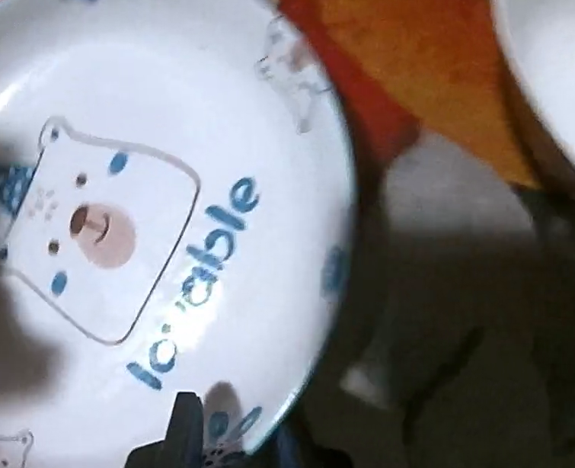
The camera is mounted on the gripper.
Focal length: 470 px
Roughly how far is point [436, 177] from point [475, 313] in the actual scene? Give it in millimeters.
45 mm

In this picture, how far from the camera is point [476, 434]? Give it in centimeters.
13.0 cm

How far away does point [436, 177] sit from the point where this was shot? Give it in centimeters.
14.6 cm

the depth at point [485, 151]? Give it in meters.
0.146 m

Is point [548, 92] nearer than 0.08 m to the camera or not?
no

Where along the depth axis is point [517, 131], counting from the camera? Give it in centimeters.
14.6 cm

